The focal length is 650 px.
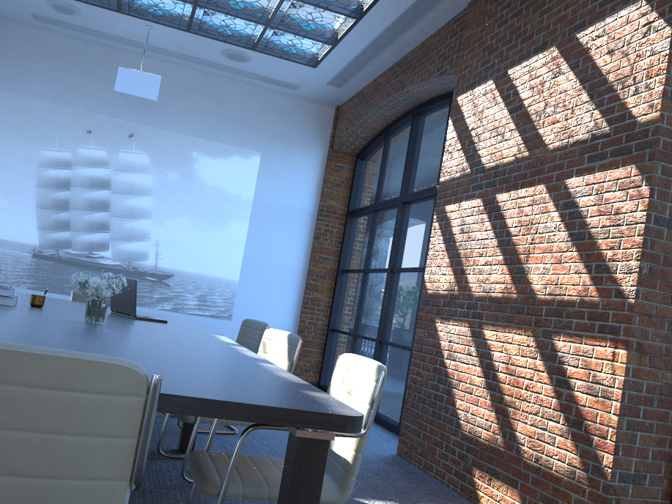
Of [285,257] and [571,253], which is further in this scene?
[285,257]

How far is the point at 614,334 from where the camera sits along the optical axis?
11.2 feet

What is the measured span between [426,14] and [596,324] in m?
3.76

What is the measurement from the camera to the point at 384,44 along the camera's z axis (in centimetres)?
699

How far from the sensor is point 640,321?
3.33 m

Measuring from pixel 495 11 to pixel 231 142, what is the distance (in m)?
4.47

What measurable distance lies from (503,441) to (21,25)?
297 inches

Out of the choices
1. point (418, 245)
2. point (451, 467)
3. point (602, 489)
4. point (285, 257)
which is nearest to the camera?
point (602, 489)

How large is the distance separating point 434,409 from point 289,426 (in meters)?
3.42

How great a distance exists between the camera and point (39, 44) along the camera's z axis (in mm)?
8142

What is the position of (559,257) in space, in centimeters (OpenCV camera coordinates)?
(135, 3, 396)

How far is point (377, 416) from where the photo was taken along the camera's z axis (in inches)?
274

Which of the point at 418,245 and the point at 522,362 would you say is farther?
the point at 418,245

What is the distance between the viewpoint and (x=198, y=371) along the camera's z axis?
2.29 meters

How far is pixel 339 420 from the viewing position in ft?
6.05

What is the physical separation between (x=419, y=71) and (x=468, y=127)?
1565 millimetres

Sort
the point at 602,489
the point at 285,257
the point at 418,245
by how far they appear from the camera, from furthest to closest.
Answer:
1. the point at 285,257
2. the point at 418,245
3. the point at 602,489

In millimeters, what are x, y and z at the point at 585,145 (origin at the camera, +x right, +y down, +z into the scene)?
(1489, -636, 3938)

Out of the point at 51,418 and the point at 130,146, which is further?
the point at 130,146

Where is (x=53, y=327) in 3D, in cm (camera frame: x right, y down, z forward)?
(-133, 35, 301)

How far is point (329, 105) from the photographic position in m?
9.31

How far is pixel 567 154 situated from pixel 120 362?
3.41 metres

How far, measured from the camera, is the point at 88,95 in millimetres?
8307
